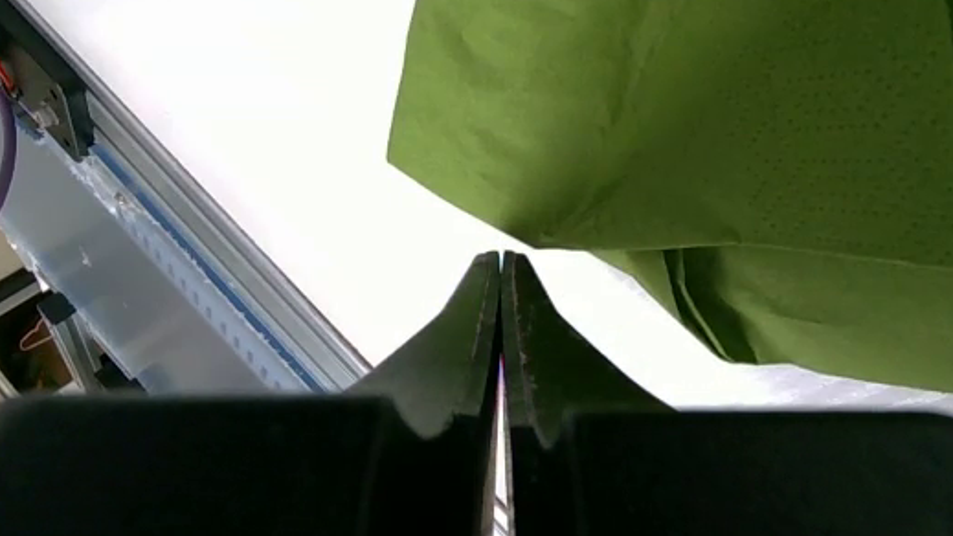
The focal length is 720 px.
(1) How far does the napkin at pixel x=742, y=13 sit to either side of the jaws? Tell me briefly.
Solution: Just about 3.7cm right.
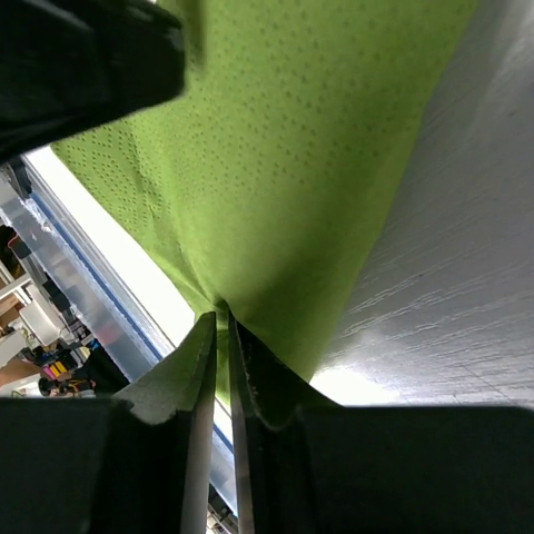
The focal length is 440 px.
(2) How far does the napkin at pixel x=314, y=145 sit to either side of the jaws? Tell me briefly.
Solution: Just about 1.7cm right.
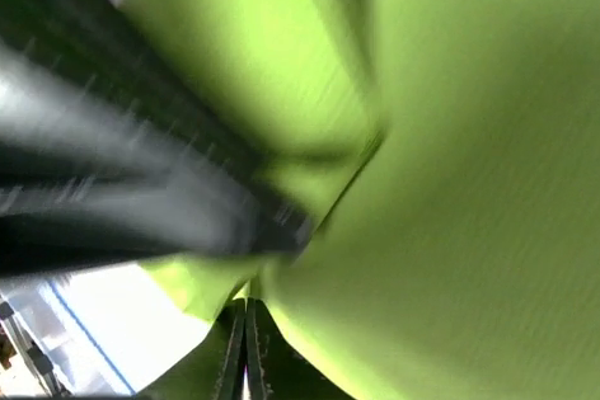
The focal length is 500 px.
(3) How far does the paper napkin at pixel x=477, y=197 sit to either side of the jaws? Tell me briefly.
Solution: Just about 4.2cm right.
